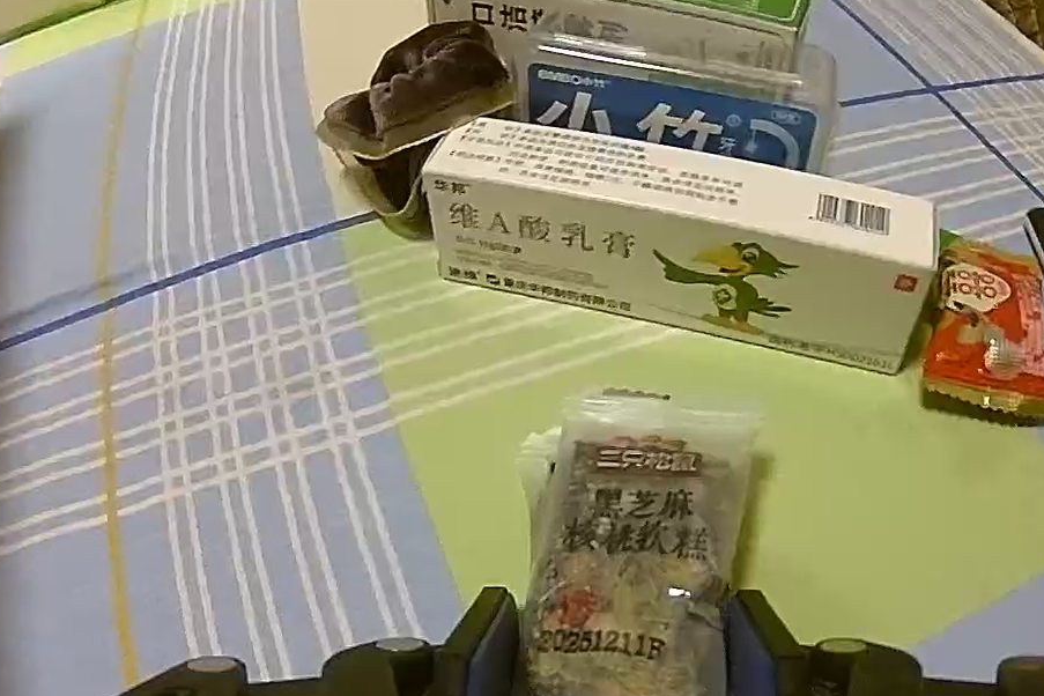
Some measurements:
Which border of the frame, left or right, lies nearest the red candy packet @ (x=992, y=356)?
right

Cropping away the half of the image without the red candy packet @ (x=992, y=356), which half would be kept, left or right?
right

